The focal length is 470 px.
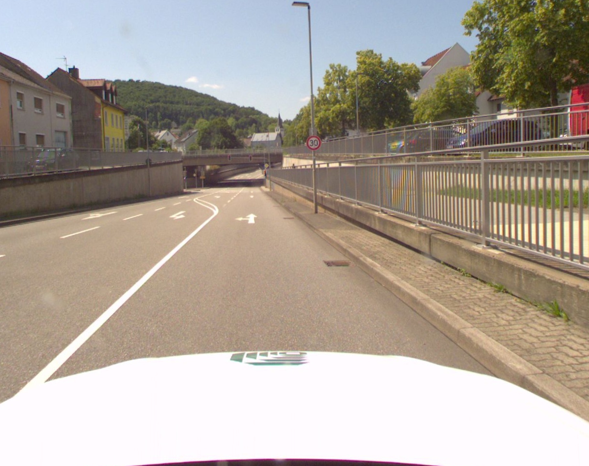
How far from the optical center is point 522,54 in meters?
16.4

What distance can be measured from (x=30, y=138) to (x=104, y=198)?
10525mm

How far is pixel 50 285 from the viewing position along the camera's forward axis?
6891 millimetres

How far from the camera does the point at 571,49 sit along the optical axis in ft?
52.8

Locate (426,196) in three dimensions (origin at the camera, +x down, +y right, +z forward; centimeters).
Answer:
(-65, 225, 824)

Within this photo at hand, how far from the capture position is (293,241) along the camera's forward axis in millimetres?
11523

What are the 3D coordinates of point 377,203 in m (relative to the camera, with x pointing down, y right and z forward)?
(-0.72, 1.96, 11.38)

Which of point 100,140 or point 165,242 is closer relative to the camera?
point 165,242

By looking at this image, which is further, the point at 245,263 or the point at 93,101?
the point at 93,101

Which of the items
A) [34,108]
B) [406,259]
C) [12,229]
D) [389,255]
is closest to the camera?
[406,259]

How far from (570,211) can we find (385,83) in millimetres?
28883

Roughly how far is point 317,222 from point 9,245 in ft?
28.4

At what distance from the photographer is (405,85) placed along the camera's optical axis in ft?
103

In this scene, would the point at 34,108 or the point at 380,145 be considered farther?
the point at 34,108

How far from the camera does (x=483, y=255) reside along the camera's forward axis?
6.03 meters

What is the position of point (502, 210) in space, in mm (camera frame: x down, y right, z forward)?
(-287, 2490, 5849)

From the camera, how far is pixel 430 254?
7.79 metres

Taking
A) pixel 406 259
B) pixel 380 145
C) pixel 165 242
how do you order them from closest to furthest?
pixel 406 259 → pixel 165 242 → pixel 380 145

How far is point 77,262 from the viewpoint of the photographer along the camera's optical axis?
8.72 meters

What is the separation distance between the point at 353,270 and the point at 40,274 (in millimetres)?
5176

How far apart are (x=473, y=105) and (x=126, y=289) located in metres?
54.2

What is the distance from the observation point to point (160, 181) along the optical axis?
4875 cm

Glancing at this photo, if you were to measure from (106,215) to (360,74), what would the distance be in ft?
57.7
